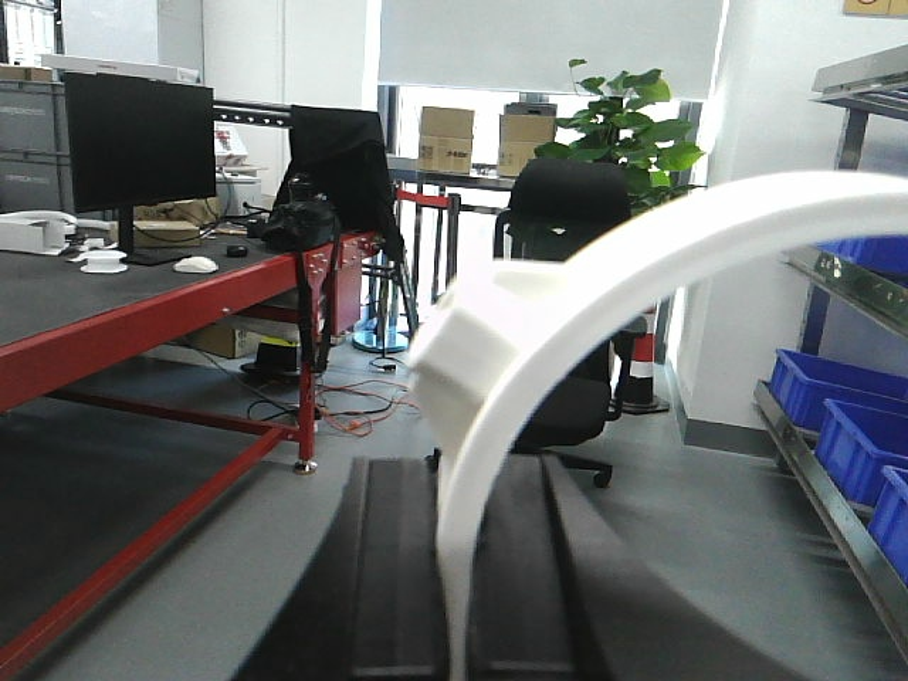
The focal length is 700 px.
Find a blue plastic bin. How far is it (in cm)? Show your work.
Position in the image: (887, 525)
Edge pixels: (888, 467), (888, 558)
Size in the image = 558 - 467 = 91 px
True size ~ 19.2 cm
Depth = focal length * true size / size in the image = 700 * 19.2 / 91 = 147.7 cm
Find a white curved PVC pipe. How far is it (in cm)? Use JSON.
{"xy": [502, 336], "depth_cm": 8.3}
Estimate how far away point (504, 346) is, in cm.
8.3
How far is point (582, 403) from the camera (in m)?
2.074
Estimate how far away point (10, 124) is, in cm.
225.7
